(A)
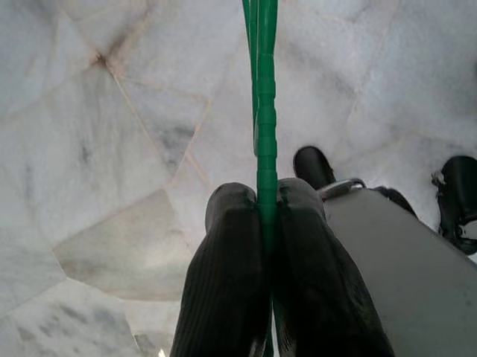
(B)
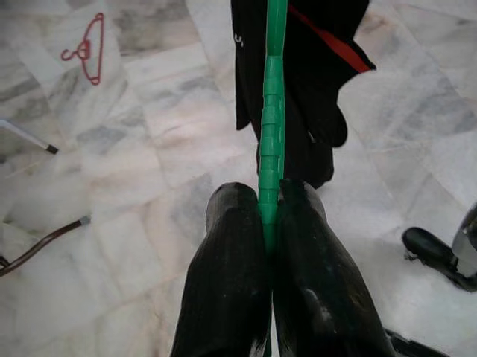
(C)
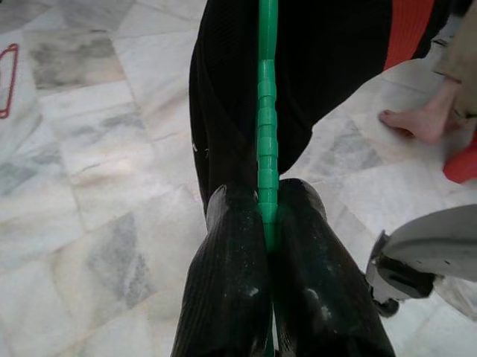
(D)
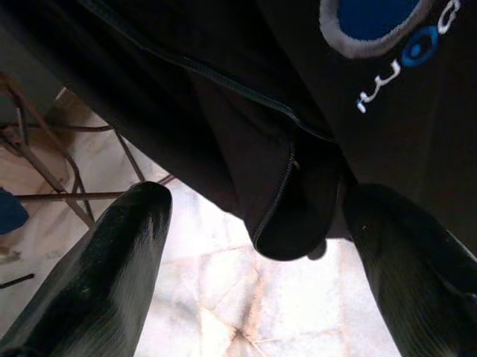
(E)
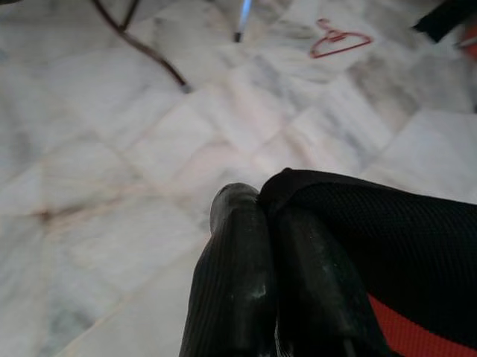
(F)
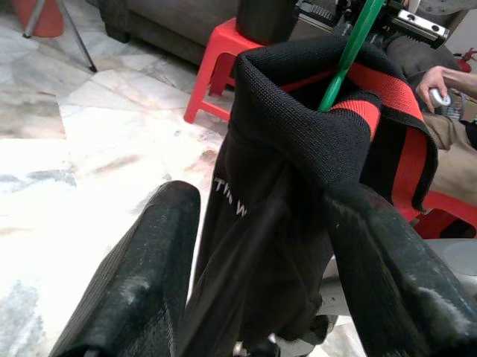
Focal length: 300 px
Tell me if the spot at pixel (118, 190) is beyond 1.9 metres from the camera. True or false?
false
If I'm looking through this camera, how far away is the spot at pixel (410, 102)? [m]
0.138 metres
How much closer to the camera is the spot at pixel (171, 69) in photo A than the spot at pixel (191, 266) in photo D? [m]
0.262 metres
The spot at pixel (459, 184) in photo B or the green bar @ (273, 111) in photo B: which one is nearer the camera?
the green bar @ (273, 111) in photo B
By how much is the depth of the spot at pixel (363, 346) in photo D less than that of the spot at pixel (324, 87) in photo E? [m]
0.460 metres
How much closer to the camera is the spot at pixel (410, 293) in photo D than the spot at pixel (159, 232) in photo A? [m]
0.624 metres
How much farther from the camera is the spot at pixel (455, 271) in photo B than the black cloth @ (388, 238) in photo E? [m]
0.598 metres
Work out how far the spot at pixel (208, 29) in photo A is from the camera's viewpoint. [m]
0.610 metres
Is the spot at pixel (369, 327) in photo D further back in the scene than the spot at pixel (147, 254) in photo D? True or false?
true
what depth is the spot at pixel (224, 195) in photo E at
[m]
0.087 metres
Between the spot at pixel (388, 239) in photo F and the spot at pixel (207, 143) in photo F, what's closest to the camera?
the spot at pixel (388, 239) in photo F
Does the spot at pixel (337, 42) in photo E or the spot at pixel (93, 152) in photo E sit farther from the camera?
the spot at pixel (337, 42) in photo E
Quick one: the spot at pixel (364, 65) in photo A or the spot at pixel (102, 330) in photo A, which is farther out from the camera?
the spot at pixel (102, 330) in photo A
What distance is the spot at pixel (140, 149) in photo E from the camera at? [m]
0.792 metres
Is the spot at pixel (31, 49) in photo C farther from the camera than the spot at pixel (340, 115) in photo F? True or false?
true
